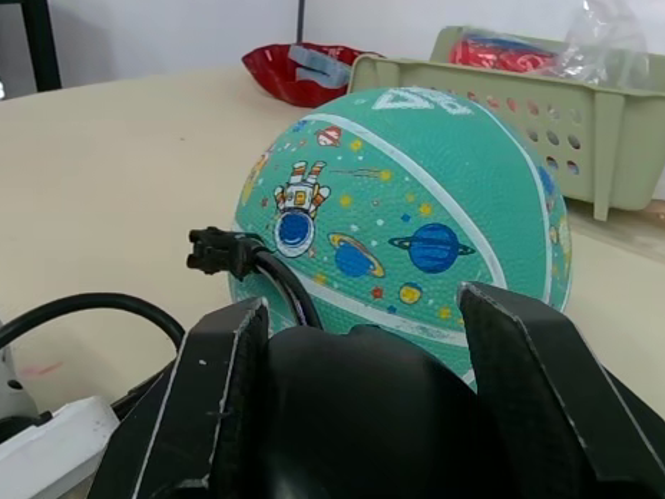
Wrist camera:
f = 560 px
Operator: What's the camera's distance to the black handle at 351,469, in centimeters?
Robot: ~6.6 cm
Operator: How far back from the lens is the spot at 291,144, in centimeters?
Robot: ~25.0 cm
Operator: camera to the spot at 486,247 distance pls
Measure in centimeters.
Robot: ~21.5 cm
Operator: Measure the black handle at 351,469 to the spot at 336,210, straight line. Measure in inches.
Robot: ~6.4 in
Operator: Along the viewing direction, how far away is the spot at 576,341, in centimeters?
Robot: ~7.0 cm
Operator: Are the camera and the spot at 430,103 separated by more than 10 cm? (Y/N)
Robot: Y
